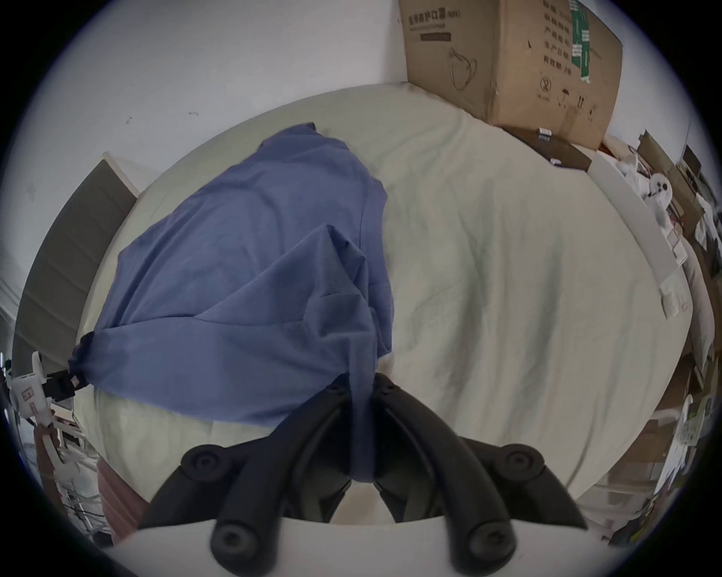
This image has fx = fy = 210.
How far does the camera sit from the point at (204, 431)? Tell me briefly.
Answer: Roughly 13.5 centimeters.
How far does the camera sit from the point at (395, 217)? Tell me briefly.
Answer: Roughly 20.8 centimeters.
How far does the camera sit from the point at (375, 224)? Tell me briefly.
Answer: Roughly 20.5 centimeters.
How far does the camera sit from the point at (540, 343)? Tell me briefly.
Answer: Roughly 13.0 centimeters.
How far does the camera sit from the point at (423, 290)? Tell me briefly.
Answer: Roughly 16.8 centimeters.
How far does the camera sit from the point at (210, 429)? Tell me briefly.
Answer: Roughly 13.4 centimeters.
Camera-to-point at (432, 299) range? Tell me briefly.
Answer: 16.3 centimeters.
